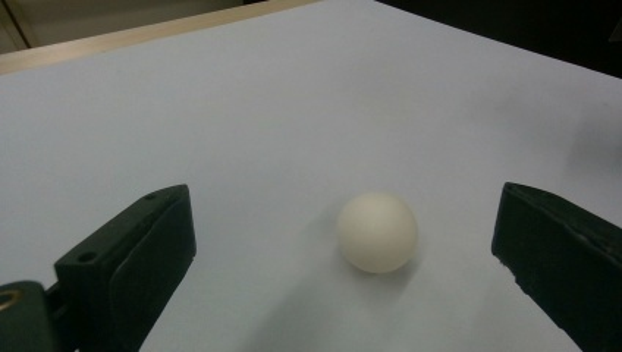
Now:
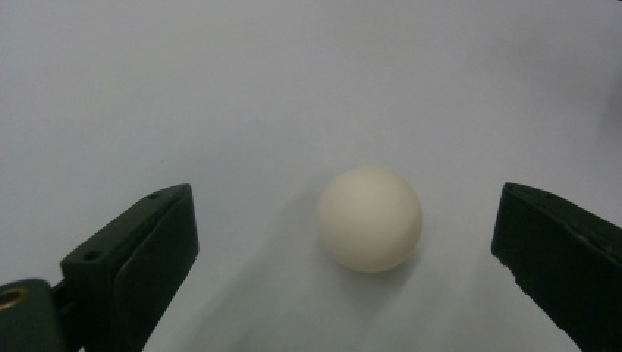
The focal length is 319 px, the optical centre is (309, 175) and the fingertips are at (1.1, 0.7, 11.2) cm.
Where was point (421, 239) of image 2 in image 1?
[418, 252]
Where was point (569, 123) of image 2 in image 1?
[543, 161]
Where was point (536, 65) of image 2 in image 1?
[513, 116]
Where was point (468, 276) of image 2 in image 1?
[462, 280]
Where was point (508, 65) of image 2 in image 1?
[490, 117]
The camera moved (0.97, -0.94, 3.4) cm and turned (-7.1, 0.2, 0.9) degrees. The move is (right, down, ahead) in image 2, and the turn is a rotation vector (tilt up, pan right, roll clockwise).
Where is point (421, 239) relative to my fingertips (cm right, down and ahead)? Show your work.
Match in image 1: (418, 252)
Lens distortion: small
Without the rotation = (418, 252) rotated by (7.1, -0.2, -0.9) degrees = (415, 209)
Shift in y = 209 − 239 = -30 px
Pixels from centre = 209 − 175 = 34 px
Depth = (focal length × move down − pixels from centre × move ahead) ÷ shift = (319 × (-0.94) − 34 × 3.4) ÷ (-30) = (-299.86 − 115.6) ÷ (-30) = -415.46 ÷ (-30) = 13.8 cm
Right of the camera = (x − centre x) × depth ÷ focal length = (421 − 309) × 13.8 ÷ 319 = 4.8 cm
Down from the camera = (y − centre y) × depth ÷ focal length = (239 − 175) × 13.8 ÷ 319 = 2.8 cm
From the fingertips = (right, down, depth) − fingertips = (4.8, 2.8, 13.8) − (1.1, 0.7, 11.2) = (3.7, 2.1, 2.6) cm
Between the fingers? no
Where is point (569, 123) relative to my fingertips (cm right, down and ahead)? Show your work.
Match in image 1: (543, 161)
Lens distortion: small
Without the rotation = (543, 161) rotated by (7.1, -0.2, -0.9) degrees = (544, 117)
Shift in x = 544 − 569 = -25 px
Pixels from centre = 544 − 309 = 235 px
Depth = (focal length × move right − pixels from centre × move ahead) ÷ shift = (319 × 0.97 − 235 × 3.4) ÷ (-25) = (309.43 − 799) ÷ (-25) = -489.57 ÷ (-25) = 19.6 cm
Right of the camera ≈ 16.2 cm
Down from the camera ≈ -3.2 cm
From the fingertips = (right, down, depth) − fingertips = (16.2, -3.2, 19.6) − (1.1, 0.7, 11.2) = (15.1, -3.9, 8.4) cm
Between the fingers? no
